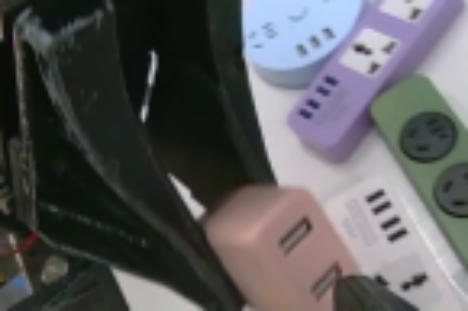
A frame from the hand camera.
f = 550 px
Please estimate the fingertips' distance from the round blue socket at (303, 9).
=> 350 mm.
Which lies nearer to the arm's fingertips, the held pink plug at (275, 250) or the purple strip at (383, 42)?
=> The held pink plug.
